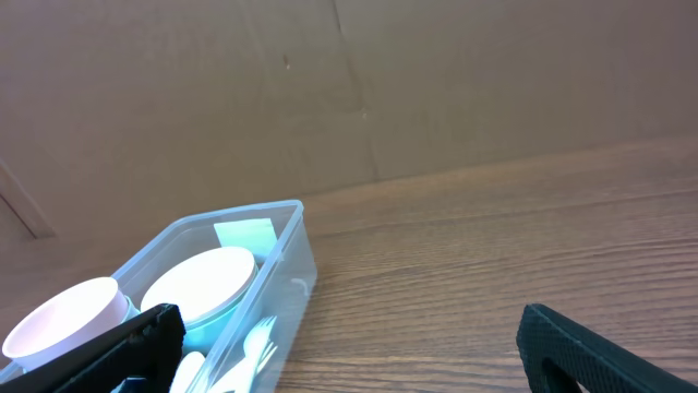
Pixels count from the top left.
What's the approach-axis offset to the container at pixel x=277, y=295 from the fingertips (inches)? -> approx. 7.3 in
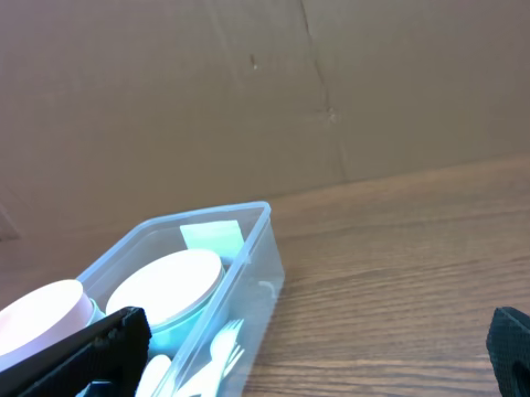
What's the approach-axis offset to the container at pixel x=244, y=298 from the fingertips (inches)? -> approx. 7.3 in
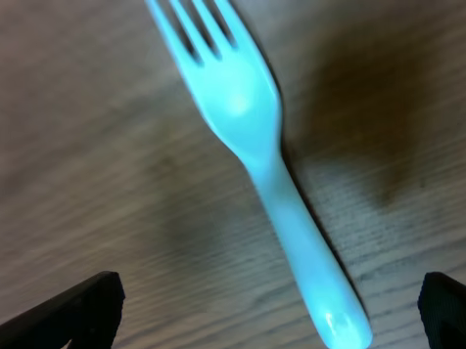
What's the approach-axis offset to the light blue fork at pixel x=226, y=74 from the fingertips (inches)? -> approx. 1.0 in
